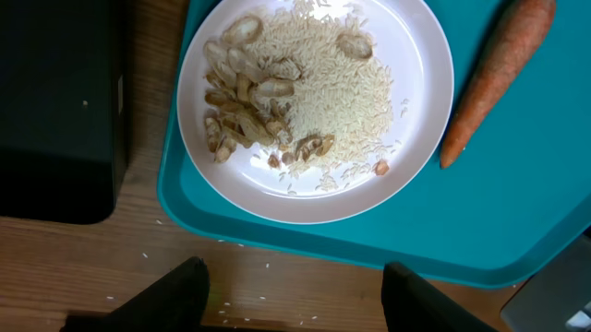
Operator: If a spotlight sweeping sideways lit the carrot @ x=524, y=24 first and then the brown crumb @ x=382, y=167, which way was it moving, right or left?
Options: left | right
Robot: left
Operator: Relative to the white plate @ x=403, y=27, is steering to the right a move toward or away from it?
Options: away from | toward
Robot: toward
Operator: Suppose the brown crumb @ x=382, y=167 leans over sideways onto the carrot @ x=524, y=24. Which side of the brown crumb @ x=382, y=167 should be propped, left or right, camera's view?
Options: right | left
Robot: right
